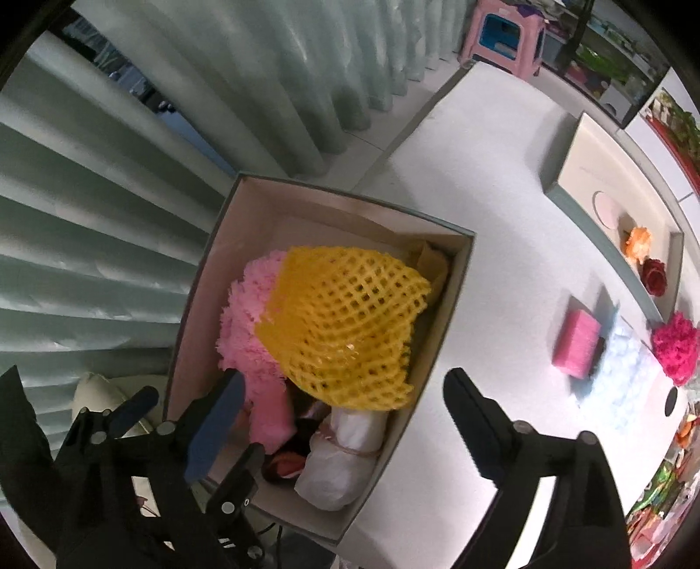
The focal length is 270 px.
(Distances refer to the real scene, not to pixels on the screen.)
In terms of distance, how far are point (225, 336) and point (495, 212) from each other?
1.041ft

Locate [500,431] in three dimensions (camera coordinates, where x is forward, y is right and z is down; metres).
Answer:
(0.072, 0.053, 0.045)

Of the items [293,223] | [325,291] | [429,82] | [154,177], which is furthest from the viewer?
[429,82]

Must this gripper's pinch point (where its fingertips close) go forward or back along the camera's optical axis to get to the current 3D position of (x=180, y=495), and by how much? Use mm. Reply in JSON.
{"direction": "back", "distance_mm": 79}

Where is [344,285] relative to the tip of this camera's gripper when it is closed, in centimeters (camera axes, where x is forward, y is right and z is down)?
(3.8, 0.0, -4.5)

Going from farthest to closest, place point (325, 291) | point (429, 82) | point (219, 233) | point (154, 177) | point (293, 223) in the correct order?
1. point (429, 82)
2. point (154, 177)
3. point (293, 223)
4. point (219, 233)
5. point (325, 291)

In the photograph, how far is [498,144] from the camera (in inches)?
10.70

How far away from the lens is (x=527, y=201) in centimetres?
25.8

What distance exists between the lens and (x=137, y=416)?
4.28 inches

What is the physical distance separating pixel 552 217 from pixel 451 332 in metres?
0.200

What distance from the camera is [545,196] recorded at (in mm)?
253

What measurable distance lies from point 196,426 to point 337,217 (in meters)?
0.221

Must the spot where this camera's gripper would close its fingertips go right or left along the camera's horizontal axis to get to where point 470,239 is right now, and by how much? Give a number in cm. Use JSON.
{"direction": "right", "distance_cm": 9.0}

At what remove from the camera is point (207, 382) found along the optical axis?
256 millimetres

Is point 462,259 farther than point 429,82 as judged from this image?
No

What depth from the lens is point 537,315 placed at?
0.243m

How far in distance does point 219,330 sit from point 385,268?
18.7 centimetres

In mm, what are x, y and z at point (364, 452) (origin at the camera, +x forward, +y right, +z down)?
(197, 17, 126)

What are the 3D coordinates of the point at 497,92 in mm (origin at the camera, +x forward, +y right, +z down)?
(284, 245, -329)

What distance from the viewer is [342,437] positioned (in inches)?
7.80

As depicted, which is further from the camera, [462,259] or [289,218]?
[289,218]

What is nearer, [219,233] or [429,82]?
[219,233]

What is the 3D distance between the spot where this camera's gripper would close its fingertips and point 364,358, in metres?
0.039

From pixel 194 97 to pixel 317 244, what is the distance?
43.3 centimetres

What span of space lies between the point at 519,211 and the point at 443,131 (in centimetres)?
14.1

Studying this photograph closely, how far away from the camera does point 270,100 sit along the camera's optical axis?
1.730 feet

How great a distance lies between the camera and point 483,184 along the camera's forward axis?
0.270 metres
